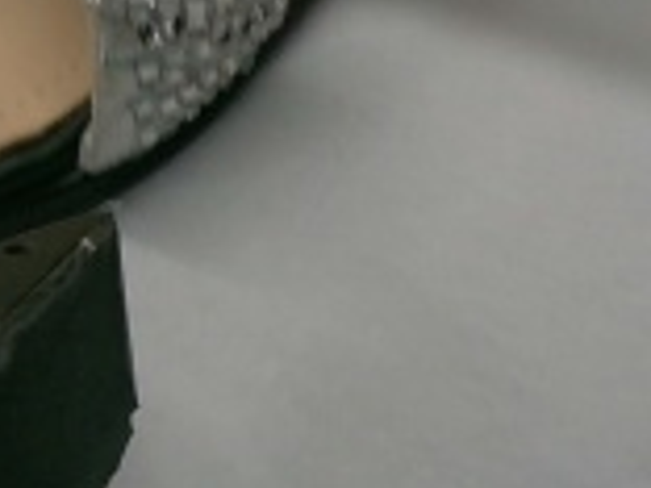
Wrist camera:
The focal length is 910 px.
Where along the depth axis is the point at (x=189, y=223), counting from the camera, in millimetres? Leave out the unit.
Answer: 139
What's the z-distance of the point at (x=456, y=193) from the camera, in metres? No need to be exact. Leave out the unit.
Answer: 0.13
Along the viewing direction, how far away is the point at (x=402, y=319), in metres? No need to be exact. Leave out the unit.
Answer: 0.13
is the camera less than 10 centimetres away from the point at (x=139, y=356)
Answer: No
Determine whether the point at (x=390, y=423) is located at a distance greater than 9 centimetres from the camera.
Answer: Yes
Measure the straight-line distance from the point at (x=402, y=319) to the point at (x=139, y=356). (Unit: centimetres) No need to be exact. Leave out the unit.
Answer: 4
